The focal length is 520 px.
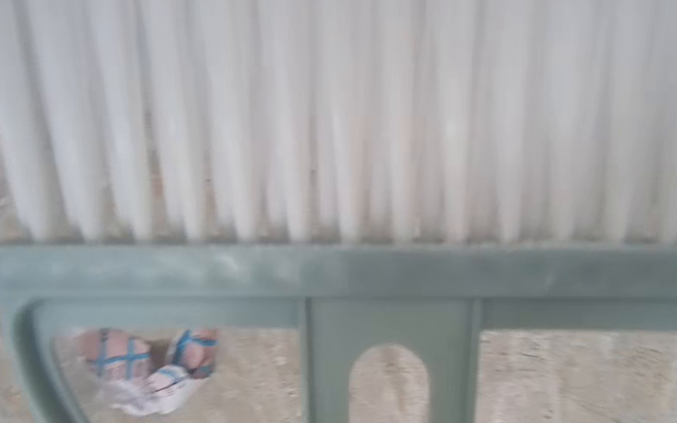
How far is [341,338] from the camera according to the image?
71 mm

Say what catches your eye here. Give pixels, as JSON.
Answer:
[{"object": "pale blue hand brush", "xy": [391, 404]}]

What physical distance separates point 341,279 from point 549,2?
0.041 m

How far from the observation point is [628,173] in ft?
0.226

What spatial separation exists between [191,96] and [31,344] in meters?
0.041

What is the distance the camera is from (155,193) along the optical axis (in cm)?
7.7

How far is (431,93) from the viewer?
72 millimetres

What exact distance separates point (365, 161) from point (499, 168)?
1.8 cm

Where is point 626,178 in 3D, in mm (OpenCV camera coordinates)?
(38, -4, 69)

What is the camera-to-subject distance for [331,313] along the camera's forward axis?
71 millimetres

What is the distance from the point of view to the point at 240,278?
71 mm

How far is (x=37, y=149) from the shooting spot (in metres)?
0.079

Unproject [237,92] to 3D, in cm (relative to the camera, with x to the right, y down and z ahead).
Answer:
(-1.3, -1.3, 7.4)

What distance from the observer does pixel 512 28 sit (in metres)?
0.070
